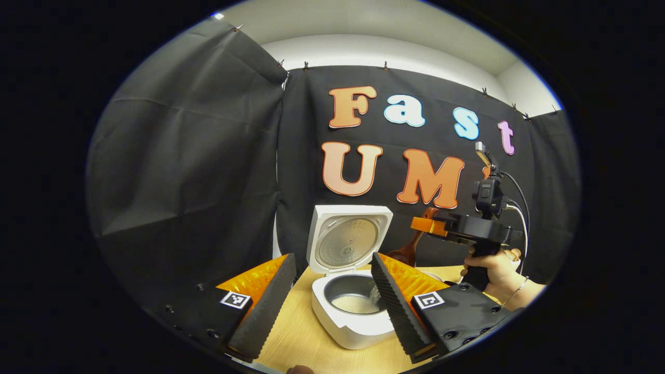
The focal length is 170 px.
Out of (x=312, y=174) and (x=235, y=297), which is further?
(x=312, y=174)

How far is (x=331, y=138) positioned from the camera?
883 mm

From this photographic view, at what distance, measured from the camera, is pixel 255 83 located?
2.127 feet

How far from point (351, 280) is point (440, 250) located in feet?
2.229

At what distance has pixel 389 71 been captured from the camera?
770 mm

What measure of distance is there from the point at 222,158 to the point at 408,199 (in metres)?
0.907

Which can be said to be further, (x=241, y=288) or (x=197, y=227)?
(x=197, y=227)

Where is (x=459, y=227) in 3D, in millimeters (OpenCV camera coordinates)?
(154, 53, 152)

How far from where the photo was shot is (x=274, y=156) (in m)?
0.921

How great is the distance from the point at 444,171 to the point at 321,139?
28.40 inches

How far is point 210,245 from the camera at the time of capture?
50.4cm

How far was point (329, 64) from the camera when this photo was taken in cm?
84.1

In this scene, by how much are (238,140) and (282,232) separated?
26.23 inches

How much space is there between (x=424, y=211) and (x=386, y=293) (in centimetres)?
84.5

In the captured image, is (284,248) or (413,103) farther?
(284,248)

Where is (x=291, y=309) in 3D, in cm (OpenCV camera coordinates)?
(-13.1, 45.1, 39.8)

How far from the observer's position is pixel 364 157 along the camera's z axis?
84.4cm

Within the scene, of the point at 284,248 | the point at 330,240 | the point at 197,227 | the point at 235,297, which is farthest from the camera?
the point at 284,248

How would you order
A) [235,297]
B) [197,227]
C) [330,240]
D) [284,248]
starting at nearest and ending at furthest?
1. [235,297]
2. [330,240]
3. [197,227]
4. [284,248]

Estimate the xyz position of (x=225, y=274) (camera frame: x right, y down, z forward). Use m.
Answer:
(-0.486, 0.448, 0.553)

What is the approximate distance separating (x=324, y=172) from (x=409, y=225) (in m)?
0.575

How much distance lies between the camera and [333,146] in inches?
34.65

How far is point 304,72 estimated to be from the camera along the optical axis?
877 mm
